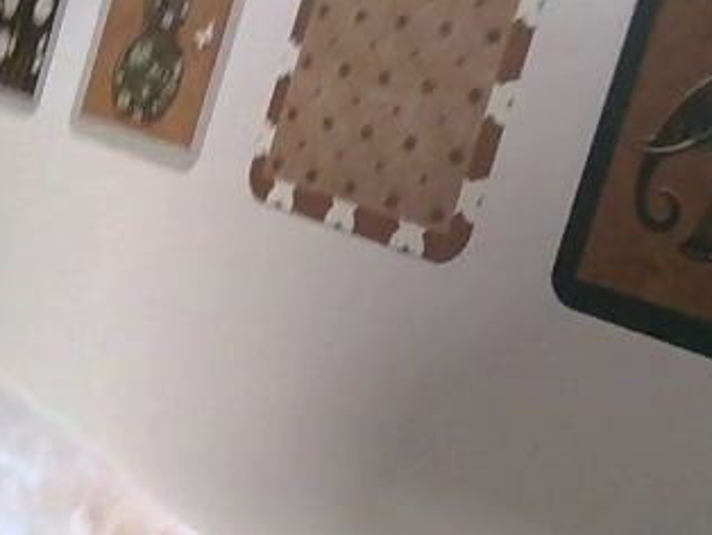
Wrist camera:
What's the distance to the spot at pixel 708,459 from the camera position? 8.0 cm
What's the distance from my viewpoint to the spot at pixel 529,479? 9.2 cm
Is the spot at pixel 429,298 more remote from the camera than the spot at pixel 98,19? no
